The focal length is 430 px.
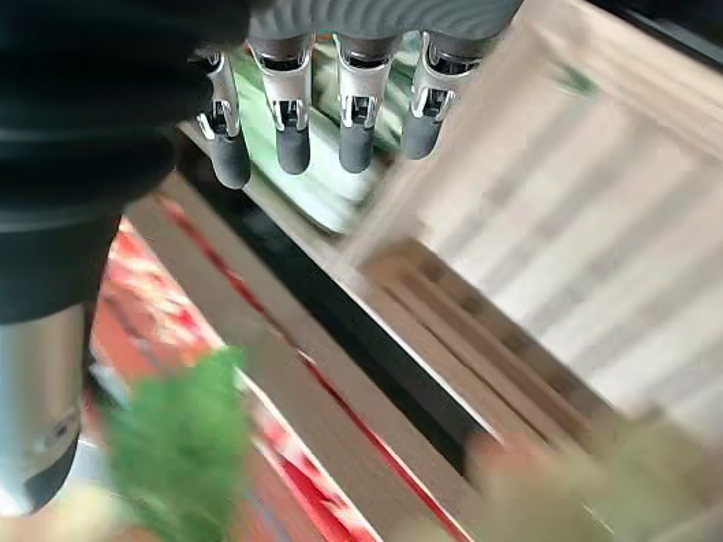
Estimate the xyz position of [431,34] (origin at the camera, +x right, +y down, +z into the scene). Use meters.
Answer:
(0.020, -0.067, 0.127)

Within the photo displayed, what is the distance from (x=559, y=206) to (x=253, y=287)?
15.27 inches

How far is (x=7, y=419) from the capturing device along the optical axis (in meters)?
0.06

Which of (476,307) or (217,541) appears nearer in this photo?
(217,541)

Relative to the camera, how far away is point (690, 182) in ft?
1.53

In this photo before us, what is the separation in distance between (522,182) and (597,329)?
0.640 ft

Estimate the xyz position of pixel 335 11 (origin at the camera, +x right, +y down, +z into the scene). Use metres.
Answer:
(-0.005, -0.048, 0.082)

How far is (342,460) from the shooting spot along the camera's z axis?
0.44m

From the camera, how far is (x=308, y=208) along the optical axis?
58.8 cm

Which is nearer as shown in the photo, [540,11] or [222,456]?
[222,456]

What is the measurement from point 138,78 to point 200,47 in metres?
0.01

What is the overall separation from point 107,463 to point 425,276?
50.8 cm

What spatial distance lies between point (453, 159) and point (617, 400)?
13.41 inches

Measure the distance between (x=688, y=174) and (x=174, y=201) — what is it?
0.63 m

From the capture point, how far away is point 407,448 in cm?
48.5

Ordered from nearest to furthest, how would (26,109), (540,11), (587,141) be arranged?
1. (26,109)
2. (540,11)
3. (587,141)

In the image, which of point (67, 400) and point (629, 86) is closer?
point (67, 400)

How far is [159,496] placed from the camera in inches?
6.58

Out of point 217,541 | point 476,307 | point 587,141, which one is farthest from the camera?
point 476,307

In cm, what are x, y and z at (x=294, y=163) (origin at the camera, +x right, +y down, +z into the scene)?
(-2.9, -4.6, 18.6)

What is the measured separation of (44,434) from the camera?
0.214 feet

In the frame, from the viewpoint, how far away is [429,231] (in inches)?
23.93

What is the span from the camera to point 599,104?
0.49 m
